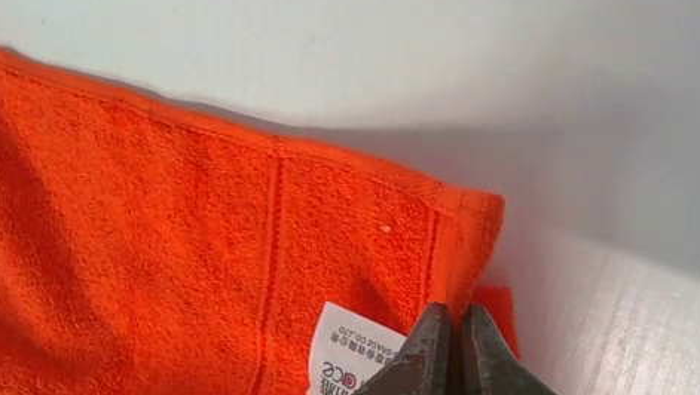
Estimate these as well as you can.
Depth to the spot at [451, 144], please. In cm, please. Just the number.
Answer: 17.6
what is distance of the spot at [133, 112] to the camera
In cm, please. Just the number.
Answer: 23.6
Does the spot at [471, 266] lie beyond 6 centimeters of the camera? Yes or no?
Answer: yes
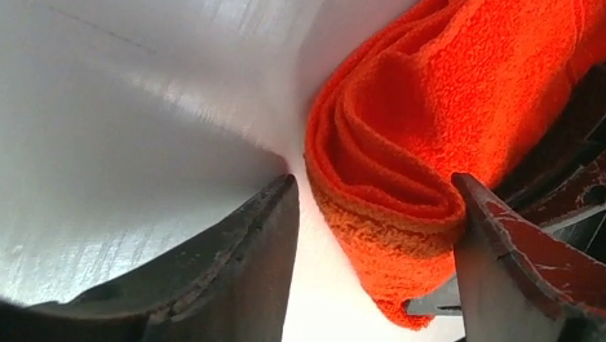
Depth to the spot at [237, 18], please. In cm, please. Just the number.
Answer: 11.2
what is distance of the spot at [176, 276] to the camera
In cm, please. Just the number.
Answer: 8.6
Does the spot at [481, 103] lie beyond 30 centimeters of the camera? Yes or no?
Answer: no
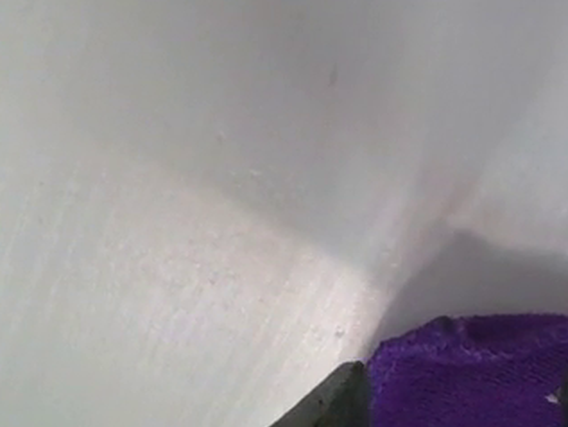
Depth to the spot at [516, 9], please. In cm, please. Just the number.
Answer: 14.0
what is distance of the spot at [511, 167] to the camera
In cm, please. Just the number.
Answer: 15.0
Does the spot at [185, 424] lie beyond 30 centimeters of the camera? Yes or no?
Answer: no
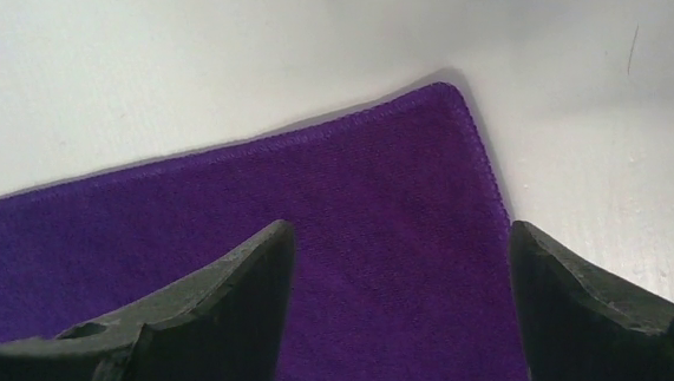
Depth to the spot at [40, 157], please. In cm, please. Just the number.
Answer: 27.1
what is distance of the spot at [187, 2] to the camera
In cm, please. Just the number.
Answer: 21.5
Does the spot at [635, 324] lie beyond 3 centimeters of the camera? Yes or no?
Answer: yes
